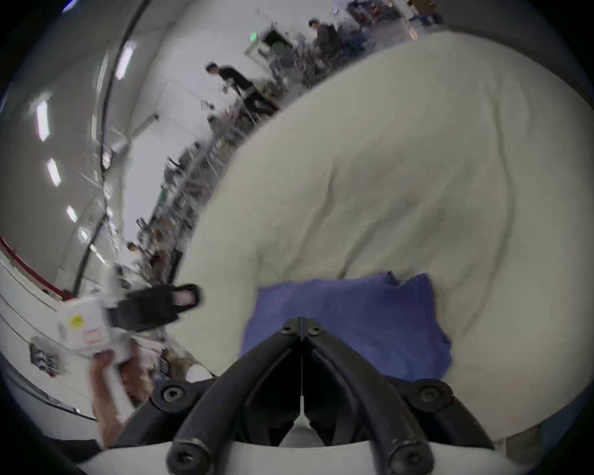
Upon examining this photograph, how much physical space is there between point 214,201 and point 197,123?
27.387 feet

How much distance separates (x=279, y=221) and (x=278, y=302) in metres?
0.203

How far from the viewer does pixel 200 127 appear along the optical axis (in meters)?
6.730

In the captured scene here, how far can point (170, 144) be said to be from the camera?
292.63 inches

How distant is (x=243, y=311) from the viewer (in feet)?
1.295

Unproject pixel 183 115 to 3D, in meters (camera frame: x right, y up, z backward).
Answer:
(-5.078, 5.430, -6.072)

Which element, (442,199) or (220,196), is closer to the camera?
(442,199)

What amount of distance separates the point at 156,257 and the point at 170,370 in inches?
129.08

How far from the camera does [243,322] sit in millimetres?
378

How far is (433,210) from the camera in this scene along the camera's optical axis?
212 mm

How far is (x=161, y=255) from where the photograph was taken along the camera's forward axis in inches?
134.94

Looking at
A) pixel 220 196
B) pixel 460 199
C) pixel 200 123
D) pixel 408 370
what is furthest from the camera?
pixel 200 123

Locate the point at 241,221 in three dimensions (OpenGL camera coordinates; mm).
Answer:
(-193, 57, -618)

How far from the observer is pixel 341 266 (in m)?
0.278

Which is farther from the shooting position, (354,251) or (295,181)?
(295,181)

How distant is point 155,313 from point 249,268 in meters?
0.301

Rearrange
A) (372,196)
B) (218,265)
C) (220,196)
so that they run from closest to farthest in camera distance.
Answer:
(372,196) < (218,265) < (220,196)

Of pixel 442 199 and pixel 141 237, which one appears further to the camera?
pixel 141 237

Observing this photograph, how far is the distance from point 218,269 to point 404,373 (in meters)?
0.580

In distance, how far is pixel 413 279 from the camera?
193 millimetres

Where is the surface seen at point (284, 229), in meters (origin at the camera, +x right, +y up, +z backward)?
(-0.028, 0.019, -0.423)

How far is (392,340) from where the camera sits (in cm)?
17.8

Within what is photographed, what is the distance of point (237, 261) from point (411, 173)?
0.471 meters
